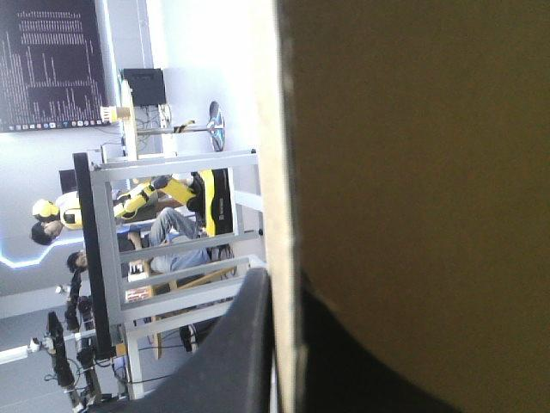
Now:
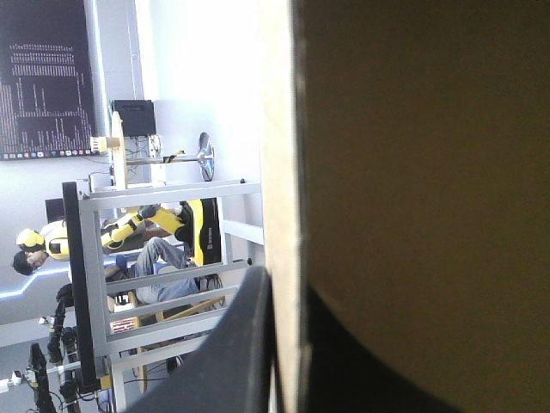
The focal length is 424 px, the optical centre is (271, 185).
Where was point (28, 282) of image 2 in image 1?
[45, 252]
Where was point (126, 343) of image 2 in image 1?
[141, 312]
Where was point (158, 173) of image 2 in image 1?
[169, 143]
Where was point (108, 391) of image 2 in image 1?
[123, 357]
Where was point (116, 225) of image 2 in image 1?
[129, 196]
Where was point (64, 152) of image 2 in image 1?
[75, 123]
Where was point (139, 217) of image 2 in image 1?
[151, 187]
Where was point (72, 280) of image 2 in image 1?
[86, 251]
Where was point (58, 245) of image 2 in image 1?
[72, 216]
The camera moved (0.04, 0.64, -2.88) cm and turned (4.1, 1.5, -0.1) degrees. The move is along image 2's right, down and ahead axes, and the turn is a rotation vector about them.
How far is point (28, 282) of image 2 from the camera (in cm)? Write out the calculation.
Match in image 1: (45, 252)
Lens distortion: small
Without the rotation = (45, 252) rotated by (-4.1, -1.5, 0.1) degrees = (27, 284)
Parallax in y = 284 − 282 = 2 px, too small to triangulate
Depth ≈ 468.2 cm
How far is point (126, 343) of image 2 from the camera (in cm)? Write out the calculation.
Match in image 1: (141, 312)
Lens distortion: small
Without the rotation = (141, 312) rotated by (-4.1, -1.5, 0.1) degrees = (125, 347)
Parallax in y = 347 − 343 = 4 px, too small to triangulate
Depth ≈ 175.3 cm
